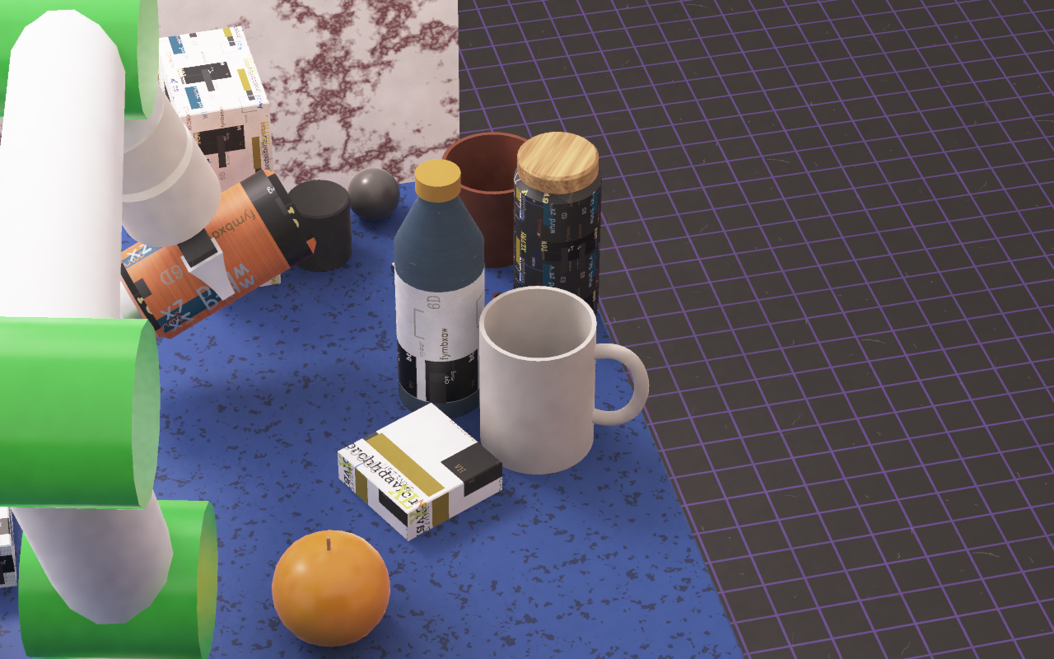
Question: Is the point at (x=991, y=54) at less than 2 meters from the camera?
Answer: No

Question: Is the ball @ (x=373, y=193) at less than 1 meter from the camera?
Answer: No

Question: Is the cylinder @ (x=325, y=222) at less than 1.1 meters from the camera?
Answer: No

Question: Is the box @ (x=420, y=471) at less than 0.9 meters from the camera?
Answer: No

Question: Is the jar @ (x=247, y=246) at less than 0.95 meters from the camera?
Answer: No

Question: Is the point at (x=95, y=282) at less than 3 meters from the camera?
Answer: Yes

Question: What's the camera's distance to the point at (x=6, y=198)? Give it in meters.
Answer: Approximately 1.47 meters

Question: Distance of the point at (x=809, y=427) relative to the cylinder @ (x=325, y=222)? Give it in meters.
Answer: Approximately 0.95 meters

